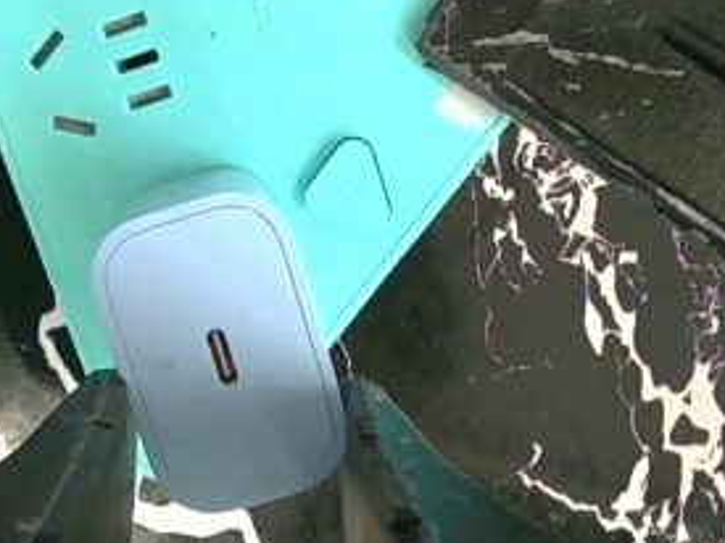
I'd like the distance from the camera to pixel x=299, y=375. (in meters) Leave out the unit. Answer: 0.136
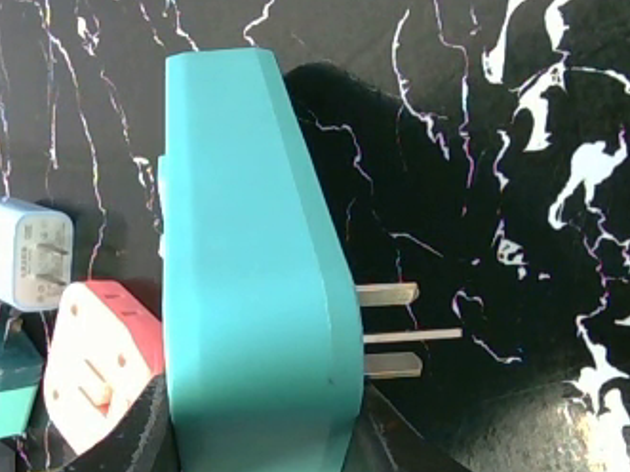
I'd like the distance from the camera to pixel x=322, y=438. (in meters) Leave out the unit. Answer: 0.124
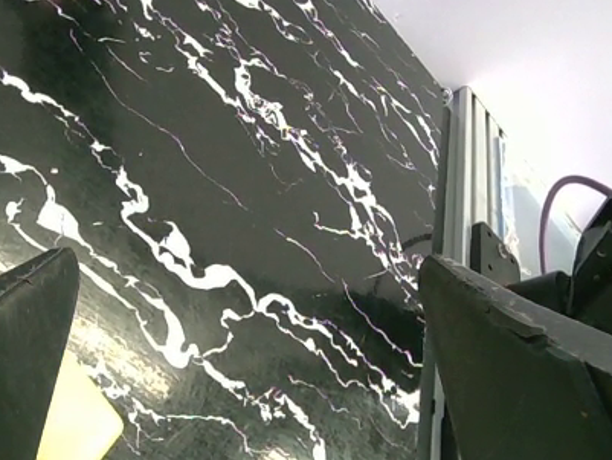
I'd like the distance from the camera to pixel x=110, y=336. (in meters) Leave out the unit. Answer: 0.243
